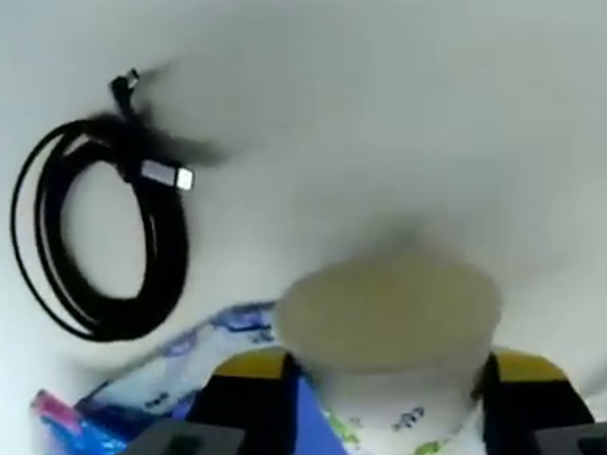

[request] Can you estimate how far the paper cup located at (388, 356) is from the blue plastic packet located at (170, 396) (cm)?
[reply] They're about 14 cm apart.
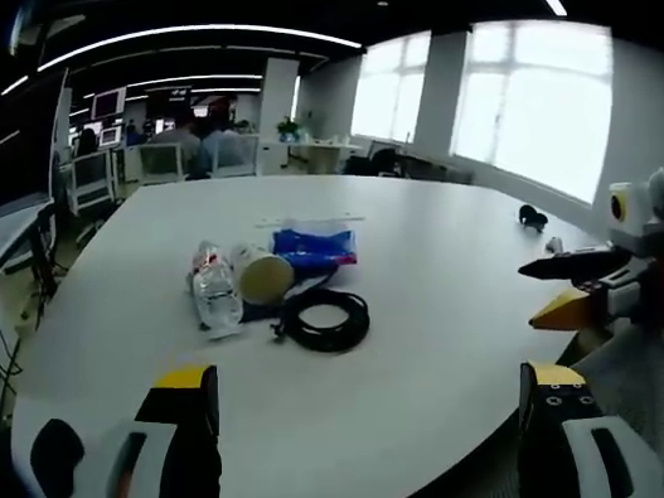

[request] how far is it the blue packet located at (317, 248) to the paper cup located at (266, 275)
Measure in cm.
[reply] I get 13 cm.
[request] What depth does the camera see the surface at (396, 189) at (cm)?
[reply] 112 cm from the camera.
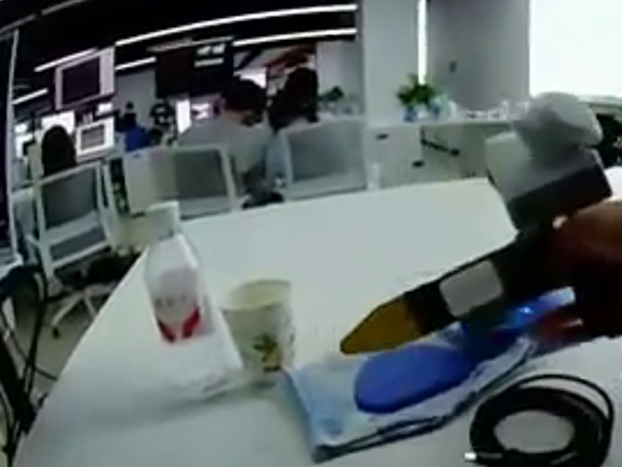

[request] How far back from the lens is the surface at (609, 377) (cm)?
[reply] It's about 35 cm away.
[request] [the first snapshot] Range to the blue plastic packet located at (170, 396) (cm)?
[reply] Maybe 16 cm.
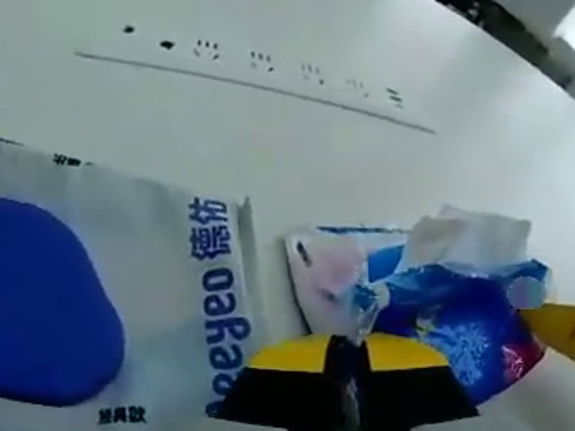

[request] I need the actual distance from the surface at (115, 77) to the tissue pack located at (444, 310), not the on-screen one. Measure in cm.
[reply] It's about 22 cm.
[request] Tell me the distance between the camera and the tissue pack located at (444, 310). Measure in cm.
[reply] Approximately 14 cm.
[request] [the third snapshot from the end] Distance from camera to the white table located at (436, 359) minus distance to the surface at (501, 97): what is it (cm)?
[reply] I'd say -174 cm.
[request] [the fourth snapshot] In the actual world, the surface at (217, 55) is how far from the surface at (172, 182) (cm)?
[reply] That's roughly 12 cm.
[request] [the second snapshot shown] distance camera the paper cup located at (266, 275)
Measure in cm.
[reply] It's about 32 cm away.
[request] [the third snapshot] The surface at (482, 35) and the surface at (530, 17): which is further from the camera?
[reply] It's the surface at (482, 35).
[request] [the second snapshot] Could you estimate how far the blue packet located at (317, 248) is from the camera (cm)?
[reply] Somewhere near 44 cm.
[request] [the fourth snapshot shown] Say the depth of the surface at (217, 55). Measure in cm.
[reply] That's 23 cm.
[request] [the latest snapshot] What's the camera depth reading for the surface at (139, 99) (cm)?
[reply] Approximately 18 cm.
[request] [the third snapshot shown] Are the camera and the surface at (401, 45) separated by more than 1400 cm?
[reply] no
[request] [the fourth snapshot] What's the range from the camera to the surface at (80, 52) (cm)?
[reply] Somewhere near 18 cm.
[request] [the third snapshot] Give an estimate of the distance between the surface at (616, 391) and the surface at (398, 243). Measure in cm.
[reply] roughly 49 cm
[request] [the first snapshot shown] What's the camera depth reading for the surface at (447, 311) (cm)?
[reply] It's 9 cm away.
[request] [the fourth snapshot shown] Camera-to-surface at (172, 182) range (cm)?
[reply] Depth: 16 cm.
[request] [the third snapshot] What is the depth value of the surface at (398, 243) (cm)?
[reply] I'd say 79 cm.
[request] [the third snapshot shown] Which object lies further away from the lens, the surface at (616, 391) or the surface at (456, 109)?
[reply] The surface at (456, 109) is further.
